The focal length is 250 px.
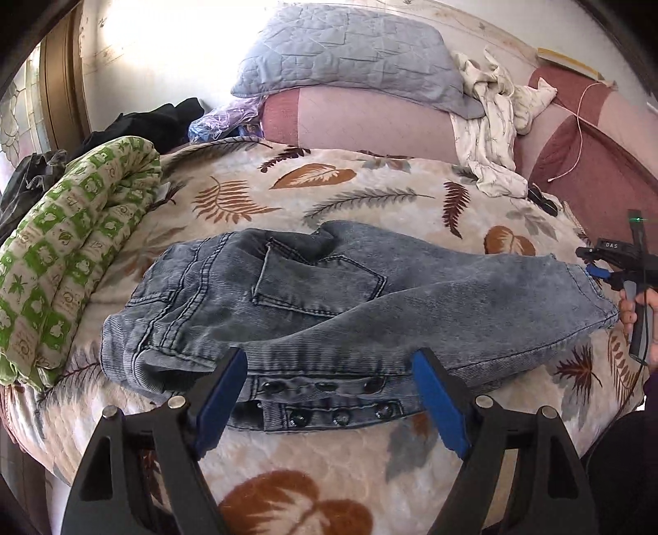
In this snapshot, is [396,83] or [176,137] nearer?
[396,83]

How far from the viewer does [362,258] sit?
0.280m

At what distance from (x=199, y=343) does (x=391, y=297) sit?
0.495ft

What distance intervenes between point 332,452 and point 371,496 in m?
0.049

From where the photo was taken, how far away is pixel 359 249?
0.289 metres

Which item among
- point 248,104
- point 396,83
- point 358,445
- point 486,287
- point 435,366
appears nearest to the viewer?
point 435,366

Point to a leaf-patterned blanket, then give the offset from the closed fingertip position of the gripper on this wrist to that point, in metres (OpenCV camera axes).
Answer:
[362, 194], offset (0.061, -0.193, 0.293)

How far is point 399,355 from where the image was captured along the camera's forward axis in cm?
16.4

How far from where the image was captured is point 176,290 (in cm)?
19.5

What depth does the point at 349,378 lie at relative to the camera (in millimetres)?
148

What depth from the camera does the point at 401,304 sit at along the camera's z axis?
0.197 meters

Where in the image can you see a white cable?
(581, 140)

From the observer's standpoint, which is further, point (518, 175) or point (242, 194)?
point (518, 175)

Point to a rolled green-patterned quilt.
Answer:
[74,247]

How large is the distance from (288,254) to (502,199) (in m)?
0.542

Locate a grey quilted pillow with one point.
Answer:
(350, 54)

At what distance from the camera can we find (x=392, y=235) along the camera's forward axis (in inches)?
12.01

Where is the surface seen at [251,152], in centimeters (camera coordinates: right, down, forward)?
(-17.8, -30.3, 51.0)

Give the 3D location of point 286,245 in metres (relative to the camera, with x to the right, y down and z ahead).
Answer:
(-0.044, -0.040, 0.262)

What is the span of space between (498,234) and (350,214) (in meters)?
0.277

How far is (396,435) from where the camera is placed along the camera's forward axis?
0.172 meters
